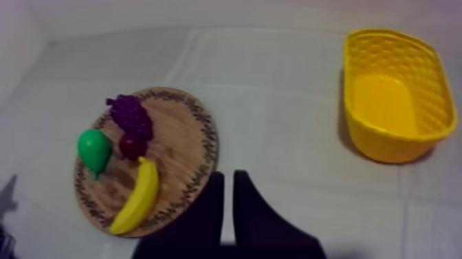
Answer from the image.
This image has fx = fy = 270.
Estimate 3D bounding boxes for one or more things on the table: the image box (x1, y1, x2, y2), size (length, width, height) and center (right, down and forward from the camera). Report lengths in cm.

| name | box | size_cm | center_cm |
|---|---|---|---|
| yellow plastic basket | [344, 29, 457, 163] | [22.5, 18.2, 10.3] | [26.6, -5.5, 37.5] |

